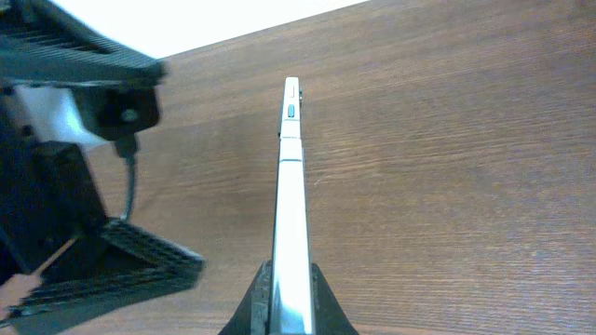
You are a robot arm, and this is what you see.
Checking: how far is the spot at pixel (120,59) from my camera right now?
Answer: Measured from the camera, the spot at pixel (120,59) is 9.6 centimeters away.
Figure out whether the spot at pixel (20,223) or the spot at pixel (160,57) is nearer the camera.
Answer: Depth-wise, of the spot at pixel (160,57) and the spot at pixel (20,223), the nearer is the spot at pixel (20,223).
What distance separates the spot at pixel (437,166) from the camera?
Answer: The camera is separated from the spot at pixel (437,166) by 28.7 centimeters.
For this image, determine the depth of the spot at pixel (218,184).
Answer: The spot at pixel (218,184) sits 36.2 centimeters from the camera.
